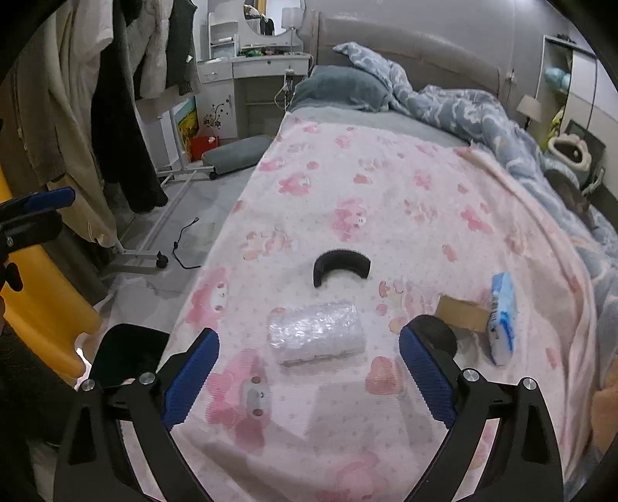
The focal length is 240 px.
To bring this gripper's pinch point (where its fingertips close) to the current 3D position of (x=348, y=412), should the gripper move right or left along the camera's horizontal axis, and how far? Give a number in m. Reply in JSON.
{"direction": "right", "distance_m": 0.025}

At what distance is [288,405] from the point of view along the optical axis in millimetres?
132

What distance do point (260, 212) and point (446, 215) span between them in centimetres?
25.3

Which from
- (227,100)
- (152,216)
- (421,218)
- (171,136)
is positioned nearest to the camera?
(421,218)

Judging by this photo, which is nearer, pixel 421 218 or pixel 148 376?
pixel 148 376

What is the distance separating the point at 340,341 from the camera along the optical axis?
14.5cm

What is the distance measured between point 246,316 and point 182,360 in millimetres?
100

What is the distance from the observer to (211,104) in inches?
49.06

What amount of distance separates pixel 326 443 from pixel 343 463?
18mm

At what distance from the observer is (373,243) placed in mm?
242

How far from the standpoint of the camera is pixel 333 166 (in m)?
0.36

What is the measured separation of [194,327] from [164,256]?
0.73m

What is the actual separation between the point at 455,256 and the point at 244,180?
1.16 metres

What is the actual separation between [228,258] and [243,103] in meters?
1.64

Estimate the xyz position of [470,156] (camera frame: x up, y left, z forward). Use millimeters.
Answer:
(247, -386, 428)

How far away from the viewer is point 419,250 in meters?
0.24

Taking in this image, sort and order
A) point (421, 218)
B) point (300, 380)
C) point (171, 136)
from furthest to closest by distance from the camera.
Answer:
1. point (171, 136)
2. point (421, 218)
3. point (300, 380)

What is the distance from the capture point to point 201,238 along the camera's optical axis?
2.879 feet

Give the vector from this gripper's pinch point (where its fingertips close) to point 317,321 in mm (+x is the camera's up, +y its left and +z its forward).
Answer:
(-3, -5, 20)

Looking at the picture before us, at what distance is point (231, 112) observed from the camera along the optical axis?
1.31 meters

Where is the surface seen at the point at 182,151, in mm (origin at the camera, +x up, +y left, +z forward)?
(648, 749, 1158)

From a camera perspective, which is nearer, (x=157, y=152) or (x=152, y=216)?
(x=152, y=216)

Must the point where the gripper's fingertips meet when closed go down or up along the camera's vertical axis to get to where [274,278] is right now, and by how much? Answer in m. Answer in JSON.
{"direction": "up", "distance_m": 0.021}

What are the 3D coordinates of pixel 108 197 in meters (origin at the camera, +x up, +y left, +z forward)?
(0.219, 0.695, 0.587)

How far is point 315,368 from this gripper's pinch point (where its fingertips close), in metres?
0.04

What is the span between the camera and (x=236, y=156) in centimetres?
122.1

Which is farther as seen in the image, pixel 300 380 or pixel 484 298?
pixel 484 298
